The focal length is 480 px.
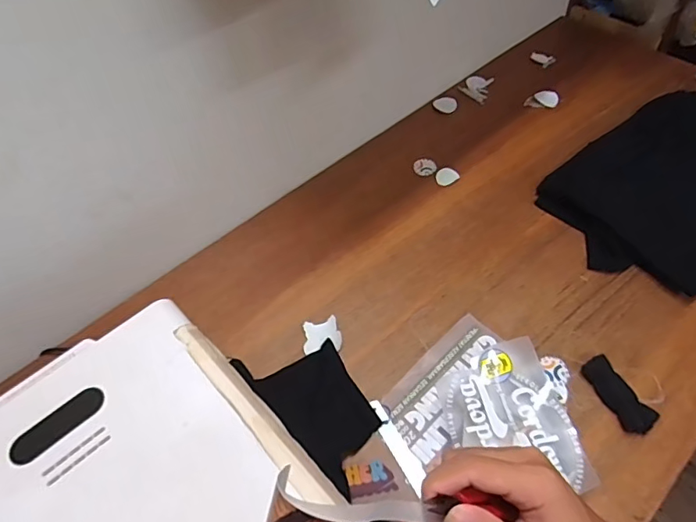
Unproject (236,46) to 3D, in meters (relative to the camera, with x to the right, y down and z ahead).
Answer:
(-0.202, -0.390, 0.888)

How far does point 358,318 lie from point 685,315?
599 millimetres

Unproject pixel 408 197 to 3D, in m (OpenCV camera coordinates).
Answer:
(0.141, -0.147, 1.107)

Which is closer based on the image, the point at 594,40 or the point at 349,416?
the point at 349,416

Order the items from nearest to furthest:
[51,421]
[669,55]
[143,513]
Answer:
[143,513]
[51,421]
[669,55]

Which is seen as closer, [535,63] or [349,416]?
[349,416]

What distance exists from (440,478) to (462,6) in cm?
143.5

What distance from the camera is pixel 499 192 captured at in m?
1.073

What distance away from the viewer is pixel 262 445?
0.617 metres

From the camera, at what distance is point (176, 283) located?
1.003m

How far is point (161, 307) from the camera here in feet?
2.465

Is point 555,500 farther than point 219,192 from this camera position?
No

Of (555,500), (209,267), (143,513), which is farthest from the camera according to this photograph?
(209,267)

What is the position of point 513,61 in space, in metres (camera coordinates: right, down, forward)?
(0.479, -0.577, 1.371)

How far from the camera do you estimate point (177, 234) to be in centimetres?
100.8

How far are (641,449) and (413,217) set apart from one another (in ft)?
1.976

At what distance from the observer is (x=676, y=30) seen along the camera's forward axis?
1.306 meters

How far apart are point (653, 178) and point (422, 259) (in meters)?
0.512

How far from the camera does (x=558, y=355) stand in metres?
0.844

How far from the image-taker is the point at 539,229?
1.003m

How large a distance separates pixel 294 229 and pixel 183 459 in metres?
0.573

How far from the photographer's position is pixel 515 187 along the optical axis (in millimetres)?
1074

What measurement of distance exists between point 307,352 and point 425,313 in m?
0.231
